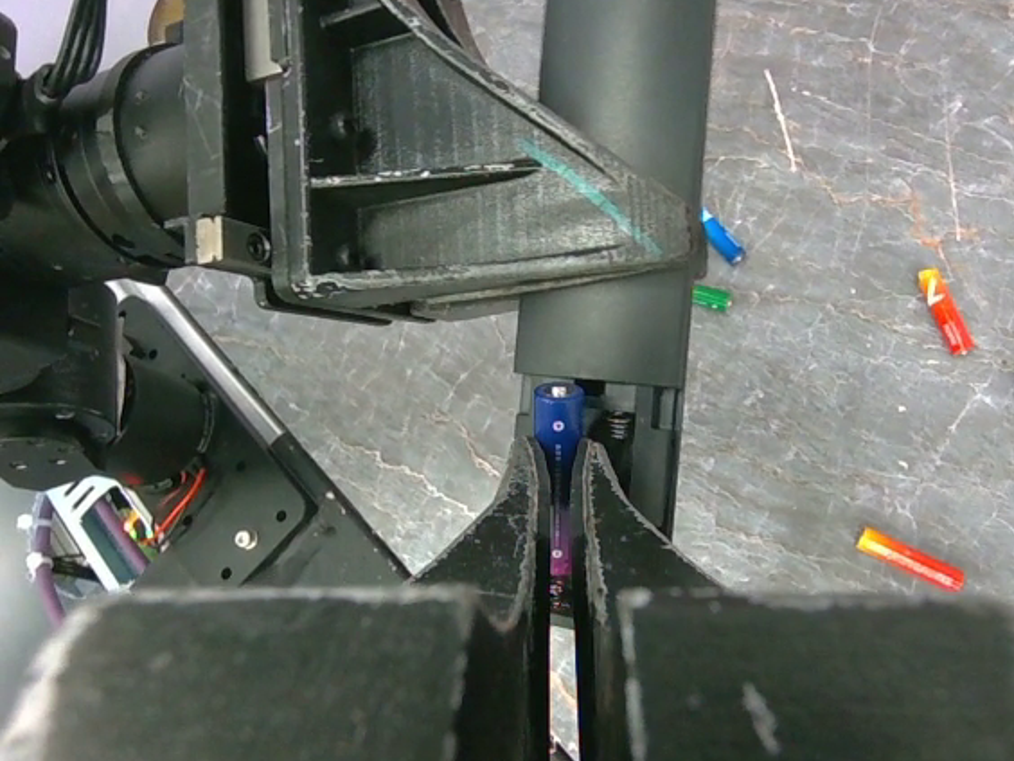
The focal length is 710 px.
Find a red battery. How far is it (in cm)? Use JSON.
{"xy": [957, 337], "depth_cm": 32.1}
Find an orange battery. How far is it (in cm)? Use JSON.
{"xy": [876, 544], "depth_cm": 30.1}
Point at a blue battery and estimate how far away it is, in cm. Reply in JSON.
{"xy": [729, 247], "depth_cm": 35.9}
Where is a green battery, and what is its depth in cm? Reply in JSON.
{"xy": [709, 292], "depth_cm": 35.3}
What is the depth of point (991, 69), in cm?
36.9
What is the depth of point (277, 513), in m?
0.366
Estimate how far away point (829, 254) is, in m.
0.356
